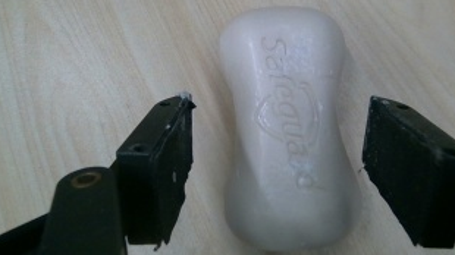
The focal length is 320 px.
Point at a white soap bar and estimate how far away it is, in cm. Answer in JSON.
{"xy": [292, 198], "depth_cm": 10.9}
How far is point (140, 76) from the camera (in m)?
0.148
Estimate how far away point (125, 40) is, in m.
0.151
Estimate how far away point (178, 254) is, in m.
0.134
